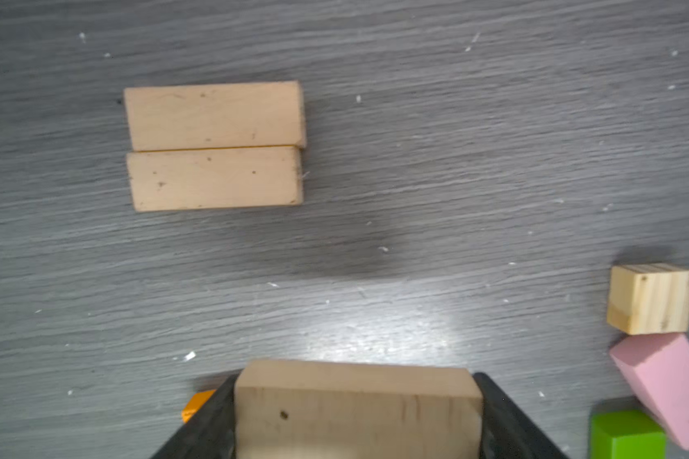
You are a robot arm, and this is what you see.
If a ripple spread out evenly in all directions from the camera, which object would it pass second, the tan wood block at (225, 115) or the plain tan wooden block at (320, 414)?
the tan wood block
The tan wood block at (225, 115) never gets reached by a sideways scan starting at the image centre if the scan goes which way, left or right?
right
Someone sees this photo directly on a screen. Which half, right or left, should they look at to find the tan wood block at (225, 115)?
left
